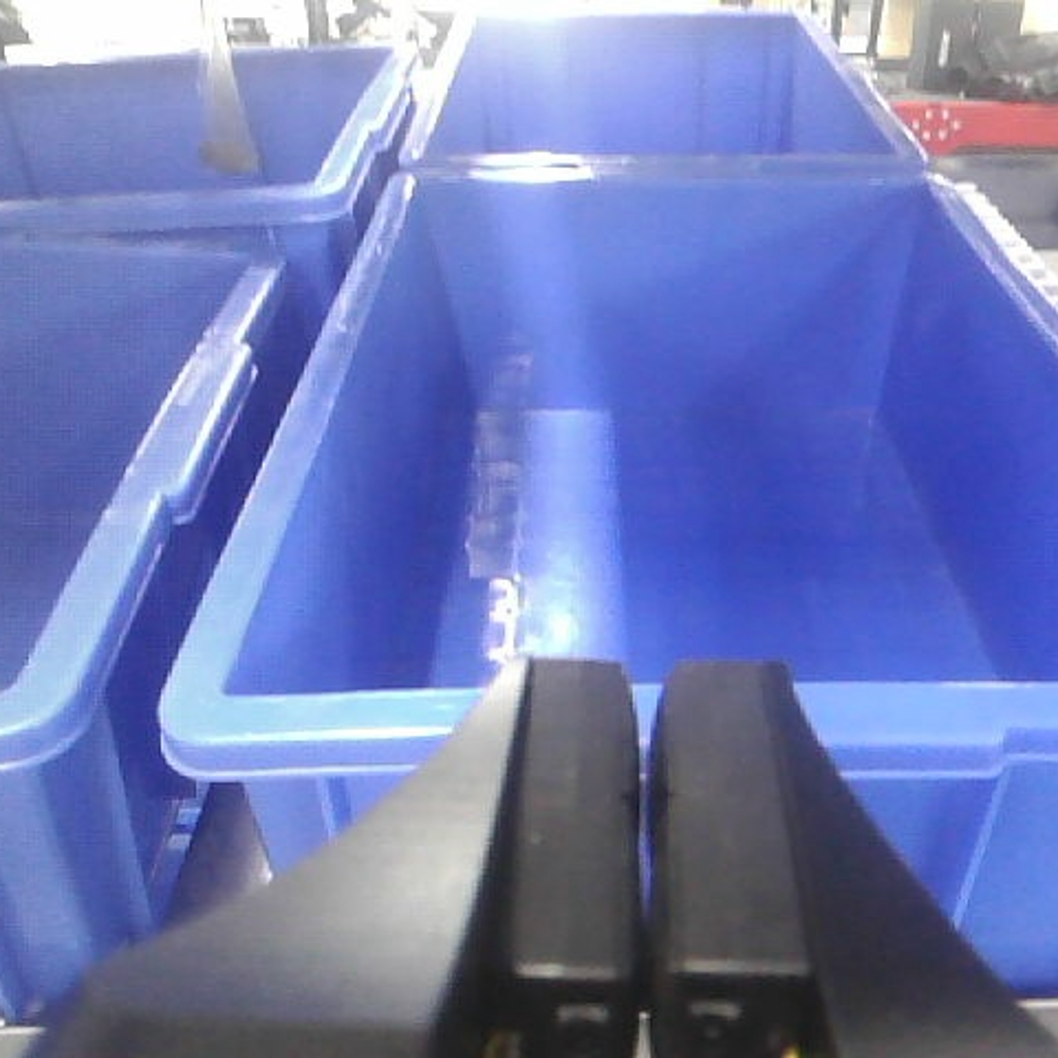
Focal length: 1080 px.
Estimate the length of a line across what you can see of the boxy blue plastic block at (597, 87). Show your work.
Physical span ≈ 33.7 cm
Edges: (433, 87), (869, 89)
Span in pixels = √((869 - 433)² + (89 - 87)²) = 436 px
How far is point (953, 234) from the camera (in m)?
0.633
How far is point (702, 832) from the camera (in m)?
0.090
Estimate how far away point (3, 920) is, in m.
0.366
